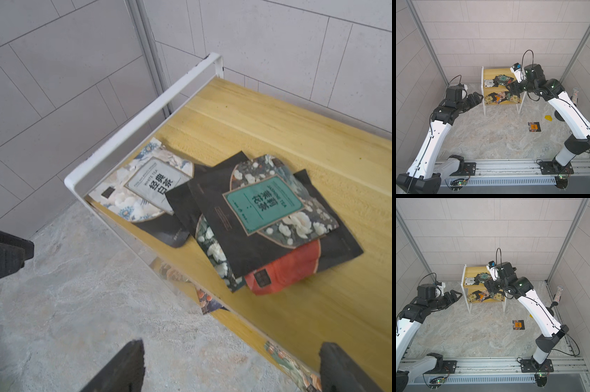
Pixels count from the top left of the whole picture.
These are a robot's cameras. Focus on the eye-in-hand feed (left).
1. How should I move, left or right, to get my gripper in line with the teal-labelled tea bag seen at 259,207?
Right
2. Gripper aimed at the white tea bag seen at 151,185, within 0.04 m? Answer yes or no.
No
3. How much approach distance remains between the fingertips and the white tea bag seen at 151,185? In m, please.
0.126 m
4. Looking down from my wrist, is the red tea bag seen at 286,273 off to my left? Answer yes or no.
No
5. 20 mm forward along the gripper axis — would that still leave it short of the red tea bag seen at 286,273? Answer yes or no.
Yes
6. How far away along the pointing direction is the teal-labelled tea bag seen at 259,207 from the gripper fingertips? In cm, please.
9.2 cm
